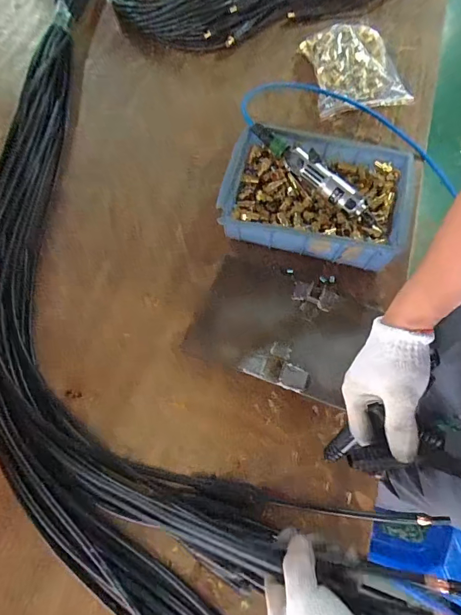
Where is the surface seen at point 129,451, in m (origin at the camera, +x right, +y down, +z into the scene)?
(-0.142, 0.202, 0.541)

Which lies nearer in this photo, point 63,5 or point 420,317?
point 420,317

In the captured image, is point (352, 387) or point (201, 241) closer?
point (352, 387)

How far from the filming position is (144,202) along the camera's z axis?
0.768 metres

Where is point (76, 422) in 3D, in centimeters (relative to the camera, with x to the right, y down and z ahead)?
(-22.5, 16.8, 56.3)

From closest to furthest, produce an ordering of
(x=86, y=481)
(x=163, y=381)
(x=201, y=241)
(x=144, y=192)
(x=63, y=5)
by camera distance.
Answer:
(x=86, y=481) → (x=163, y=381) → (x=201, y=241) → (x=144, y=192) → (x=63, y=5)

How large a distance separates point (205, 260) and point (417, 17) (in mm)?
865

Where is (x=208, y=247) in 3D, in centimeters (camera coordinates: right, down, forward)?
(-3.8, -10.5, 67.3)

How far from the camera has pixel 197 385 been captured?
583mm

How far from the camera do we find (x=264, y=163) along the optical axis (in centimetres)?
68.1

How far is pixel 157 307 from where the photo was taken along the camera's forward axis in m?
0.625

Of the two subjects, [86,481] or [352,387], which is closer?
[352,387]

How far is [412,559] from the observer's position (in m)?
0.802

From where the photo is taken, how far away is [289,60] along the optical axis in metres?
0.876

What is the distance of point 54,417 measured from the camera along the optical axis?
55.4 centimetres

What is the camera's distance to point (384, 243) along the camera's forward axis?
2.034 feet

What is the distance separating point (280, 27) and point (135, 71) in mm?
386

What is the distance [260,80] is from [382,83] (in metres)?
0.258

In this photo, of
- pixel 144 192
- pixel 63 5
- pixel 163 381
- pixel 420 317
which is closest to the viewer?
pixel 420 317

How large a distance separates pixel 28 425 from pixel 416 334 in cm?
50.5

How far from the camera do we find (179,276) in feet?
2.181

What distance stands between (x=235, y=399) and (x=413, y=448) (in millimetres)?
266

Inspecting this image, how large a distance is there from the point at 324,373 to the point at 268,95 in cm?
55.4
